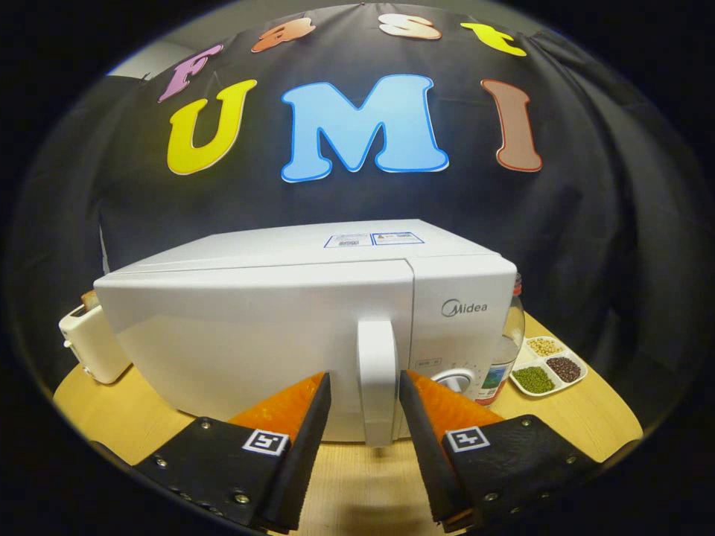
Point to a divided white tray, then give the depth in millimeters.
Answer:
(547, 366), 257 millimeters

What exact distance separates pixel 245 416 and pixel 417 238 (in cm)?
18.8

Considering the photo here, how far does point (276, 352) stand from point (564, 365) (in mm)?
408

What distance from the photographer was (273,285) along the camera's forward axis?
0.121 metres

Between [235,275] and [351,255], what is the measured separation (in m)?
0.072

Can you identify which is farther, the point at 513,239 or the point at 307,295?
the point at 513,239

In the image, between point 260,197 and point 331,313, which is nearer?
point 331,313

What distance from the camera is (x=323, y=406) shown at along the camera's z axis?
0.107 m

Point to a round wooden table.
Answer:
(575, 417)

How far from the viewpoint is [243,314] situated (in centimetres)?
12.7

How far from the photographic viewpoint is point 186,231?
0.527m

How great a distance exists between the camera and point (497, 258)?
133mm

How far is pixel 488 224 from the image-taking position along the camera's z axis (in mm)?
455

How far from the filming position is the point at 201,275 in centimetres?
13.0

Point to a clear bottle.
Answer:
(504, 350)

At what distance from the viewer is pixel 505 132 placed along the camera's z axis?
38.0 centimetres

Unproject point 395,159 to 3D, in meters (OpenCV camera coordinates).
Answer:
(0.072, -0.246, 0.434)

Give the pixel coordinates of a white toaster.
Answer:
[91, 342]

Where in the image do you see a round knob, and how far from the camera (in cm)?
(456, 380), 14.4 cm

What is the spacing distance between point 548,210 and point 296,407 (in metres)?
0.616

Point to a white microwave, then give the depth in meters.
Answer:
(299, 313), 0.127 meters

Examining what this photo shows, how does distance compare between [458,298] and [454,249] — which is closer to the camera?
[458,298]

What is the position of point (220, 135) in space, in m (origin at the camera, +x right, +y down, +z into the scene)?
(-0.344, -0.382, 0.452)
